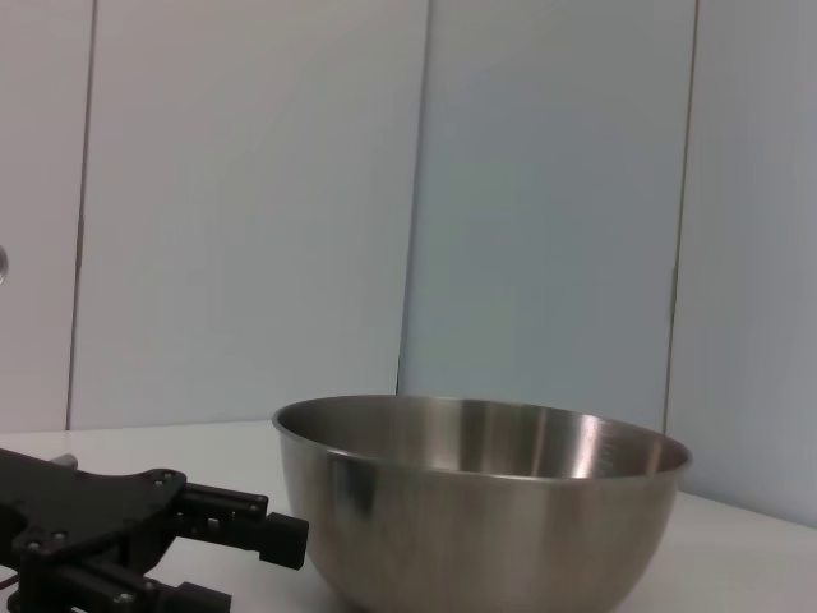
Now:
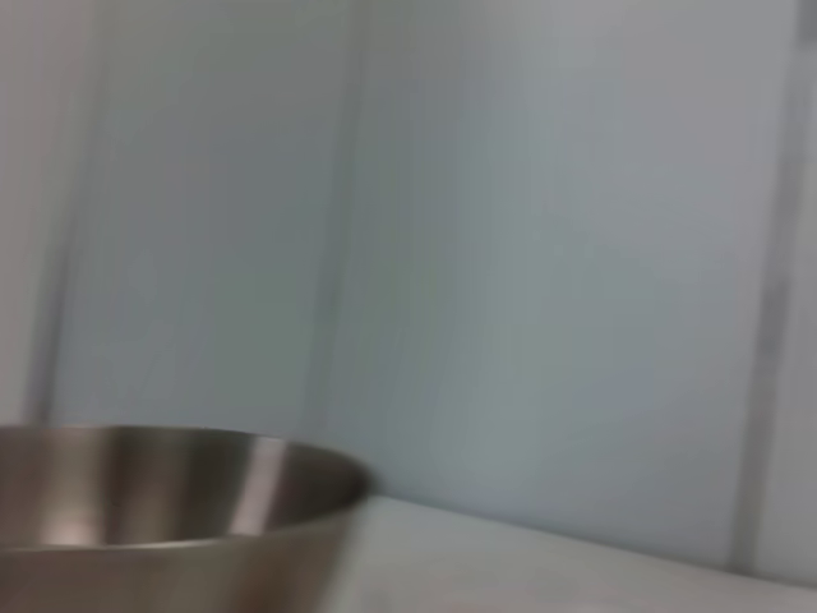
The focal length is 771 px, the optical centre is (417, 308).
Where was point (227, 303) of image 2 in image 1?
[549, 300]
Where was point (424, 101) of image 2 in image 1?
[771, 76]
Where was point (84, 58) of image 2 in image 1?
[416, 74]
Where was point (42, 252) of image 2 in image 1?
[382, 255]
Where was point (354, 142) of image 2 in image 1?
[686, 128]
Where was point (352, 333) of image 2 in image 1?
[685, 332]
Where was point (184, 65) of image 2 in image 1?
[507, 70]
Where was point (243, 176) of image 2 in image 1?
[564, 174]
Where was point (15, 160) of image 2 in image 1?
[361, 173]
